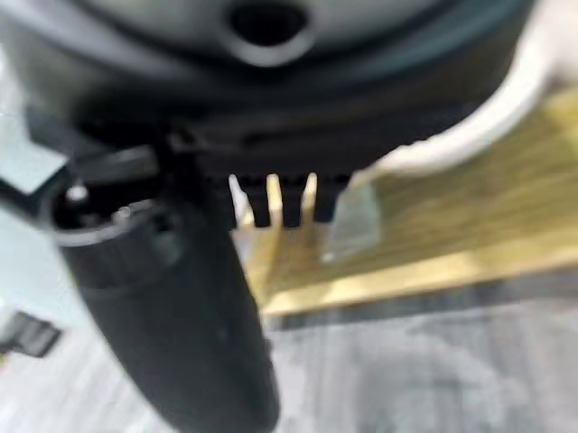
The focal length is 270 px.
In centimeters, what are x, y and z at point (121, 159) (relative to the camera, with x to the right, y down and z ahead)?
(-3.9, -1.5, 6.4)

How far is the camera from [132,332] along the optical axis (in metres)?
0.074

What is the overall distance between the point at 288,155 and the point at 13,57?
5.3 centimetres

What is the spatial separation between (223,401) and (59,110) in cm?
9.8

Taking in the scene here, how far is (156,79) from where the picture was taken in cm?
4.8

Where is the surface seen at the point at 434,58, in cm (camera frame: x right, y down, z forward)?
(2.4, -2.8, 4.6)

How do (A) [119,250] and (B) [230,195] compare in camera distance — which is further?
(B) [230,195]

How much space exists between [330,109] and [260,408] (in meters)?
0.112

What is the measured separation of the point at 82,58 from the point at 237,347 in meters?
0.085

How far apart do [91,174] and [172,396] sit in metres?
0.072

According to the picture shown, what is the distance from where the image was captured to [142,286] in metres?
0.066

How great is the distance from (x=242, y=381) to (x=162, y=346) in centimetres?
3.5

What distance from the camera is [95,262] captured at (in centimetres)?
6.1

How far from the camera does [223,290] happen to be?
0.273ft

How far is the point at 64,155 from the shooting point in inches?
2.71

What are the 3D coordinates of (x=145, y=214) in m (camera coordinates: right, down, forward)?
(-0.032, -0.002, 0.062)

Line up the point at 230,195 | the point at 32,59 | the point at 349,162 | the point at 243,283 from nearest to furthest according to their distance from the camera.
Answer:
1. the point at 32,59
2. the point at 349,162
3. the point at 243,283
4. the point at 230,195

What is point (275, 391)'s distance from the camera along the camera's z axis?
0.119m

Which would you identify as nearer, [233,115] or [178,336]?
[233,115]

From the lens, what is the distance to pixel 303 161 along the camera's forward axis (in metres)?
0.070

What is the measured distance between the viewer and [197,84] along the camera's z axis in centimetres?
4.9

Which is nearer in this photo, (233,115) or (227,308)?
(233,115)

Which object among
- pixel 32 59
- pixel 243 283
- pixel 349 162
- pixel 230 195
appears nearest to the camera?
pixel 32 59
